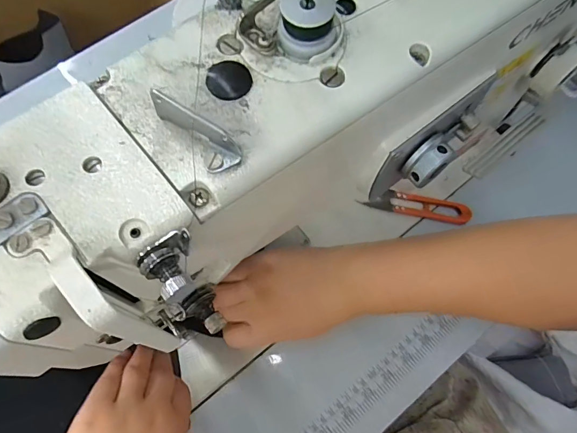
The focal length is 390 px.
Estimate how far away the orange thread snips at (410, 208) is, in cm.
42.0
